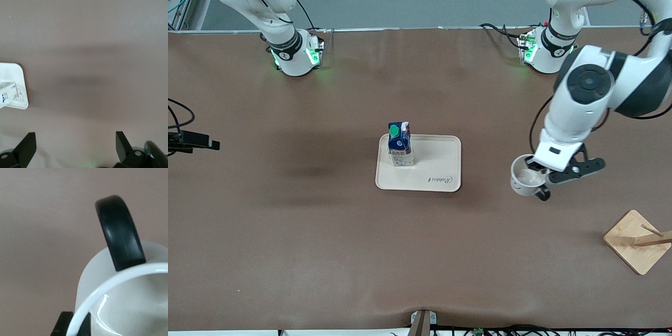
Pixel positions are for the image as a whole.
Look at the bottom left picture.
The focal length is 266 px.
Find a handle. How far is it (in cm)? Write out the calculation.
Location: (118, 232)
Endpoints: (108, 196), (131, 266)
Apparent span = sqrt((131 - 108)**2 + (266 - 196)**2) = 74 px
True span ~ 3.8 cm
Depth = focal length * true span / apparent span = 266 * 3.8 / 74 = 13.7 cm
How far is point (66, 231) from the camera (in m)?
0.44
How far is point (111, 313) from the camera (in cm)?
21.6
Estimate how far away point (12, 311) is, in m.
0.46
